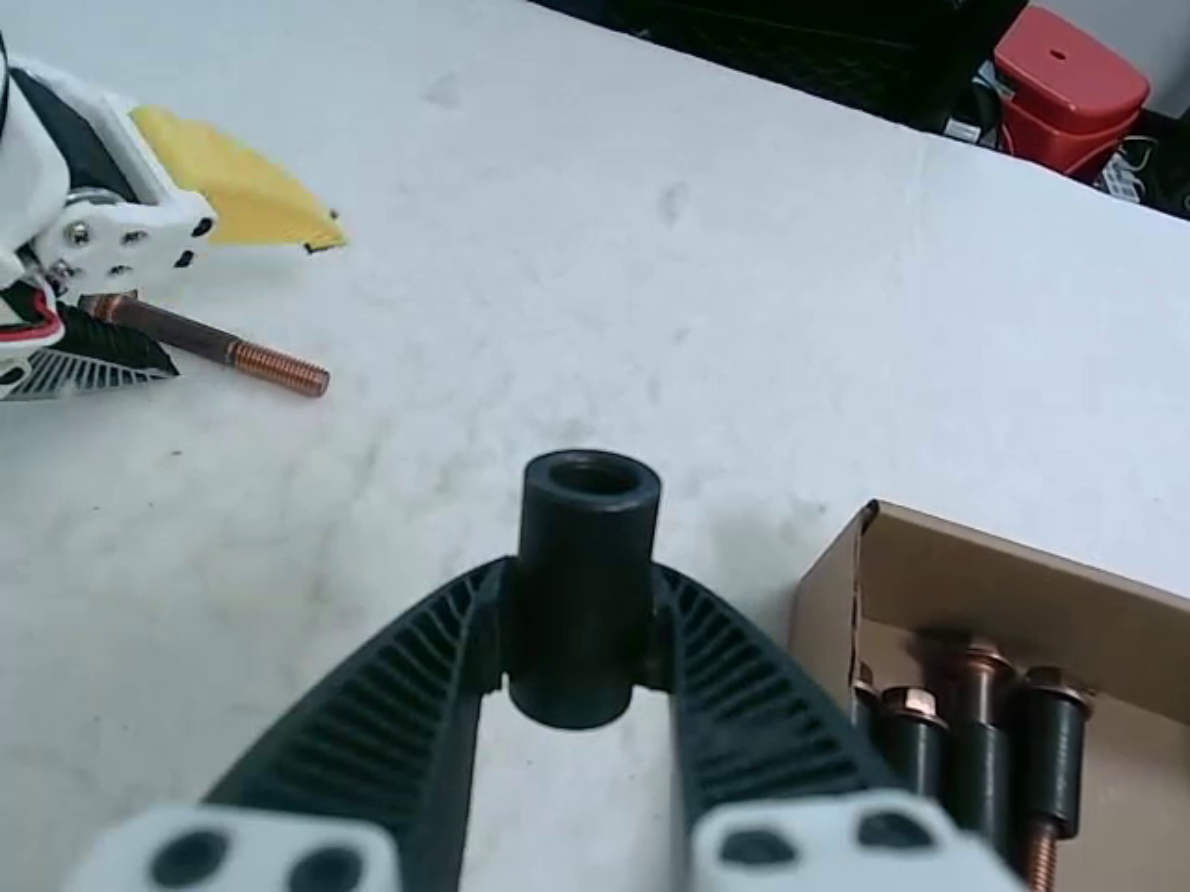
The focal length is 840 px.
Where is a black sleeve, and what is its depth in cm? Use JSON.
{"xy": [586, 578], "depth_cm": 12.2}
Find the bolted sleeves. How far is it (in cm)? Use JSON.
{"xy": [967, 736], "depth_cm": 22.7}
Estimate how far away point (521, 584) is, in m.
0.128
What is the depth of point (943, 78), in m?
0.661
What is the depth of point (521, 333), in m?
0.300
